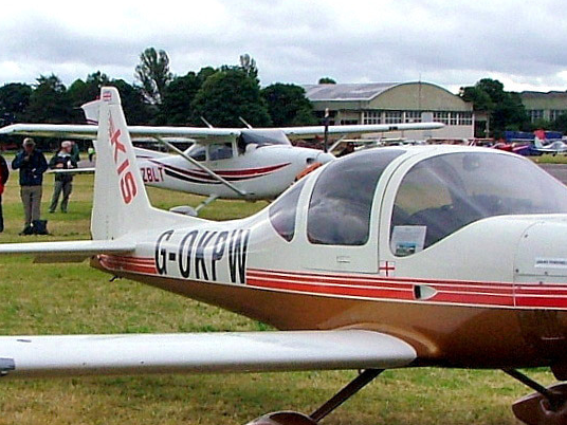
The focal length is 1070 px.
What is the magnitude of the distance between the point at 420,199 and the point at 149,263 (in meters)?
2.76

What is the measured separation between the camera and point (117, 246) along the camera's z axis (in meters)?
8.13

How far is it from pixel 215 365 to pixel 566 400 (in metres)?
2.38

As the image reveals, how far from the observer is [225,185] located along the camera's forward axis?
79.6 ft

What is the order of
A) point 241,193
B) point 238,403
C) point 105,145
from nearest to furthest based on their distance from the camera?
point 238,403 → point 105,145 → point 241,193

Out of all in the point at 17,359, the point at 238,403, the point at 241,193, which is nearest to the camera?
the point at 17,359

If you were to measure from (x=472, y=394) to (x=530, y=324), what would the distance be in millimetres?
2547

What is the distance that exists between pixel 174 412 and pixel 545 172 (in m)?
2.88

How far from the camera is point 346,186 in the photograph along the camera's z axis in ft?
20.2

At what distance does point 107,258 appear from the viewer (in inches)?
327

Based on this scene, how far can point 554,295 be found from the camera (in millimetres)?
5073

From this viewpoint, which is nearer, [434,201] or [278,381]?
[434,201]

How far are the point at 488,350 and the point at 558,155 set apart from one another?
74407mm

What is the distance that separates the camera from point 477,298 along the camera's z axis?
5.34 metres

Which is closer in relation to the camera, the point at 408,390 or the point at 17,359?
the point at 17,359

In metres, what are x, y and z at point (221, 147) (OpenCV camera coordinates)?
(-1.44, -1.50, 25.03)

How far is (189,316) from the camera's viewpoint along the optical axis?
10.4 meters

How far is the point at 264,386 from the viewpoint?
25.9 feet

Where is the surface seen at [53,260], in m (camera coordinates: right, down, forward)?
(-1.76, 0.37, 8.14)

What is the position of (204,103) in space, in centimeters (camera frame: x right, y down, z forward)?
(-536, -740, 7329)

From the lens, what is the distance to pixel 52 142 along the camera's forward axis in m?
78.0

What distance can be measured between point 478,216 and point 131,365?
76.9 inches

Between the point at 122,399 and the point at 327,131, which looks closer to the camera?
the point at 122,399
